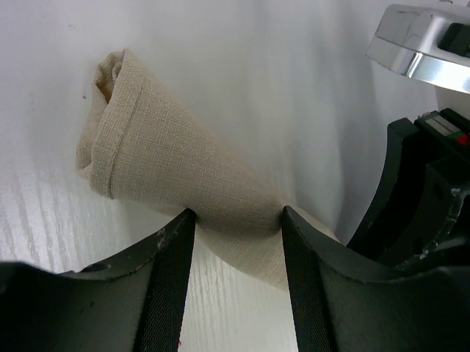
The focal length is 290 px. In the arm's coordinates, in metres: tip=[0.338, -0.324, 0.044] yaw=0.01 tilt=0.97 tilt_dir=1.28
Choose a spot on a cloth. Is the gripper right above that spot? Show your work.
Cloth: at (145, 152)
Spot straight below the gripper: (235, 213)
Offset right in the image ≈ -0.045 m
Offset up in the image ≈ 0.030 m
Image right, in the arm's axes = (cos(yaw), sin(yaw)) = (cos(0.01), sin(0.01)) = (1.000, 0.010)
Image up, in the arm's axes = (-sin(yaw), cos(yaw)) = (-0.010, 1.000)
Move = offset right * image right + offset up * image up = -0.045 * (1.000, 0.010) + 0.030 * (-0.010, 1.000) = (-0.045, 0.030) m
Target = tip + move = (0.338, -0.324) + (-0.045, 0.030) = (0.293, -0.294) m
Distance to move = sqrt((-0.045)^2 + 0.030^2) = 0.054 m
Lined up (within 0.02 m)? 0.054 >= 0.02, so no
